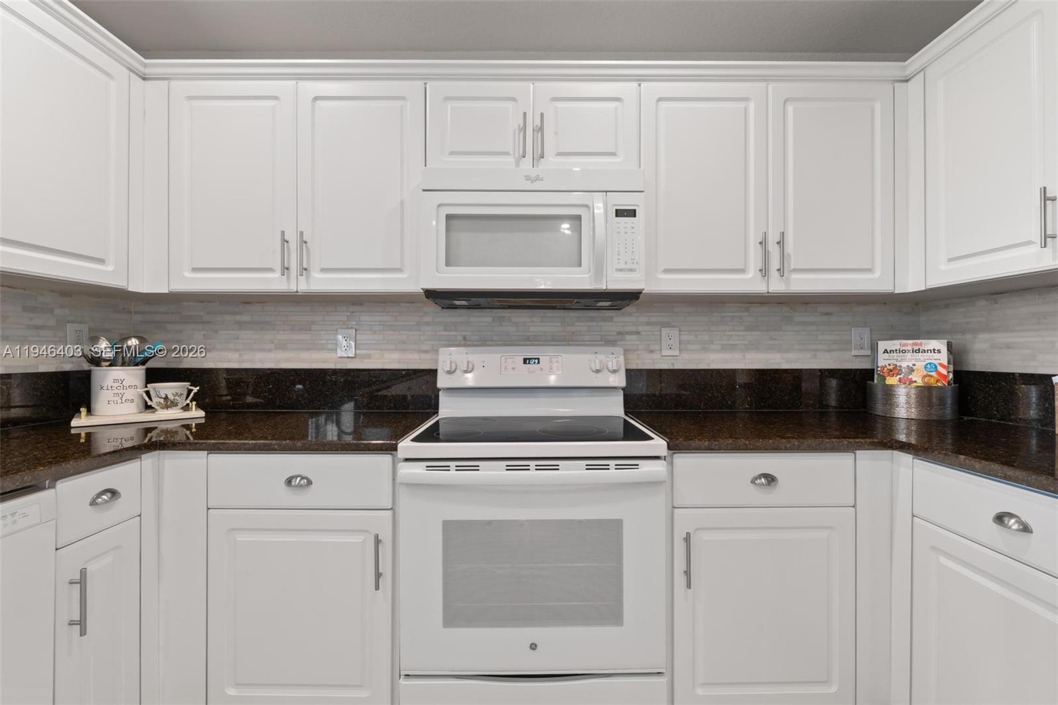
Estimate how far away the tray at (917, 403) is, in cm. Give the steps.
Opposite edges: (867, 399), (958, 403)
Real span ≈ 36.0 cm
Span in pixels = √((958 - 867)² + (403 - 399)²) = 91 px
Focal length ≈ 440 px
Depth = focal length × real span / span in pixels = 440 × 36.0 / 91 = 174.1 cm
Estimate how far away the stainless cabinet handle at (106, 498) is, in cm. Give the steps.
Opposite edges: (89, 502), (121, 494)
Real span ≈ 8.3 cm
Span in pixels = √((121 - 89)² + (502 - 494)²) = 33 px
Depth = focal length × real span / span in pixels = 440 × 8.3 / 33 = 110.7 cm
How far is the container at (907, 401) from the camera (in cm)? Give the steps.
Opposite edges: (866, 399), (958, 403)
Real span ≈ 35.9 cm
Span in pixels = √((958 - 866)² + (403 - 399)²) = 92 px
Depth = focal length × real span / span in pixels = 440 × 35.9 / 92 = 171.7 cm
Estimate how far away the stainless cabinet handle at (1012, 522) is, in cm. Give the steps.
Opposite edges: (992, 518), (1033, 529)
Real span ≈ 9.2 cm
Span in pixels = √((1033 - 992)² + (529 - 518)²) = 42 px
Depth = focal length × real span / span in pixels = 440 × 9.2 / 42 = 96.4 cm
